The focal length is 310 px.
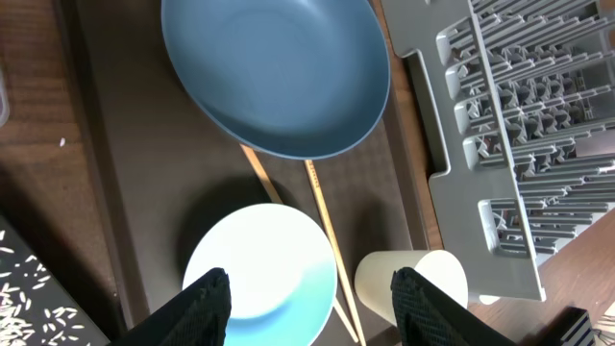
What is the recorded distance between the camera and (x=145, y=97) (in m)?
0.244

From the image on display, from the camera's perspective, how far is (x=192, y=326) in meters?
0.071

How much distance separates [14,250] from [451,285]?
31.9 cm

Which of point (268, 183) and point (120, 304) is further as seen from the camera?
point (268, 183)

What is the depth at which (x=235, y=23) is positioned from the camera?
0.936ft

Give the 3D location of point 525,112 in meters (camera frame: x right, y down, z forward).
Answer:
(0.327, -0.092, 0.471)

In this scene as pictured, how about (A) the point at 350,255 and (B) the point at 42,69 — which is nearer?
(B) the point at 42,69

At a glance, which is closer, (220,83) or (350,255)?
(220,83)

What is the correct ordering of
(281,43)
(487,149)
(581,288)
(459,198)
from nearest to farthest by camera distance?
(281,43) → (487,149) → (459,198) → (581,288)

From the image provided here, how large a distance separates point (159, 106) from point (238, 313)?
0.181 meters

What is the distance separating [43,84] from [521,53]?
614 mm

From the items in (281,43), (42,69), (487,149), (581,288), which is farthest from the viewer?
(581,288)

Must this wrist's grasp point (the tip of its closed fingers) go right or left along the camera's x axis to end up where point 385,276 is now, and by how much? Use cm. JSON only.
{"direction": "right", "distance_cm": 6.7}

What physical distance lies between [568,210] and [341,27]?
0.420 m

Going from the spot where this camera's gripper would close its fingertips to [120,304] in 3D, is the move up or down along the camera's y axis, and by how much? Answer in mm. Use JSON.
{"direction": "down", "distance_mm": 60}

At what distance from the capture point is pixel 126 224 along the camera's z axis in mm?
228

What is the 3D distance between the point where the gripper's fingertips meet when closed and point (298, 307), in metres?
0.187

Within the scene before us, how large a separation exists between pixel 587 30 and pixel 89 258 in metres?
0.786

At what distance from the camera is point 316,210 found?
0.307 meters

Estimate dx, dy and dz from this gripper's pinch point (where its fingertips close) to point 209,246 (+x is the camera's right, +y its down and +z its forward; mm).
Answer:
(-70, 18, 124)

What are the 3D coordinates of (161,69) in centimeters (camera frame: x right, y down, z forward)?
(-12.1, -8.5, 25.2)

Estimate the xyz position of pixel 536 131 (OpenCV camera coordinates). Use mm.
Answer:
(364, -68, 496)

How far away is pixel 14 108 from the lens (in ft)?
0.679

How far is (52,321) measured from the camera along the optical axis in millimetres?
203

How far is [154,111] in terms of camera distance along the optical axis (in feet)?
0.807

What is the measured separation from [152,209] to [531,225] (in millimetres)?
494

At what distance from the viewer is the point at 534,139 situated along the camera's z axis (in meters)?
0.475
